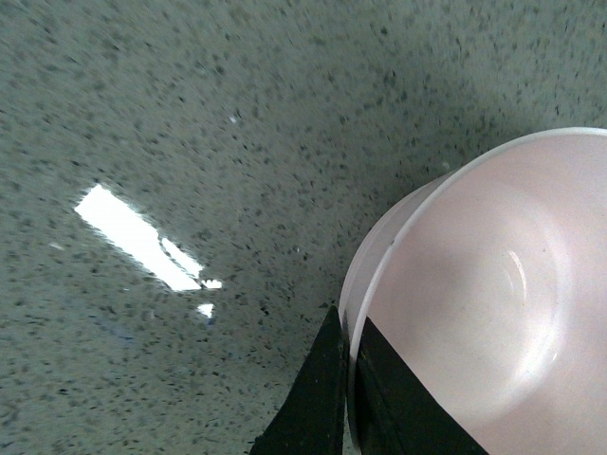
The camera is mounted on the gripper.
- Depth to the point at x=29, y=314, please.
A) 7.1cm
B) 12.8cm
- B
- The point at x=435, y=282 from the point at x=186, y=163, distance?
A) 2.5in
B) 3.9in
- B
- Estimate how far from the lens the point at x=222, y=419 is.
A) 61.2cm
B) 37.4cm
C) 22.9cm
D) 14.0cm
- D
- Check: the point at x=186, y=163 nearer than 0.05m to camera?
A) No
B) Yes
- A
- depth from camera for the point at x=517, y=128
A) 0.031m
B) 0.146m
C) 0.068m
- B
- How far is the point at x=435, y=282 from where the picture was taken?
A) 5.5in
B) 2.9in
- A
